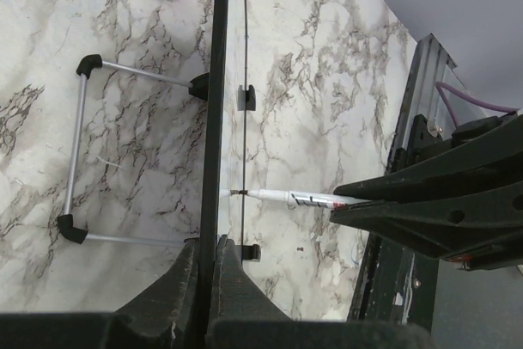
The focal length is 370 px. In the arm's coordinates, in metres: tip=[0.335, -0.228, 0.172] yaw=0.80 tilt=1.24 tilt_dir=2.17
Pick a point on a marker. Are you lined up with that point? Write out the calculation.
Marker: at (310, 198)
Spot straight below the gripper: (105, 283)
Offset right in the picture ≈ 0.109 m
Offset up in the picture ≈ 0.054 m
Picture right, in the arm's axes = (cos(yaw), sin(yaw)) = (cos(0.80), sin(0.80)) = (0.697, 0.717)
Picture up, in the arm's axes = (-sin(yaw), cos(yaw)) = (-0.717, 0.697)
Move = offset right * picture right + offset up * picture up = 0.109 * (0.697, 0.717) + 0.054 * (-0.717, 0.697) = (0.037, 0.116) m
Target = tip + move = (0.335, -0.228) + (0.037, 0.116) = (0.372, -0.112) m
Distance to move = sqrt(0.037^2 + 0.116^2) = 0.122 m
Lined up (within 0.02 m)? 0.122 >= 0.02, so no
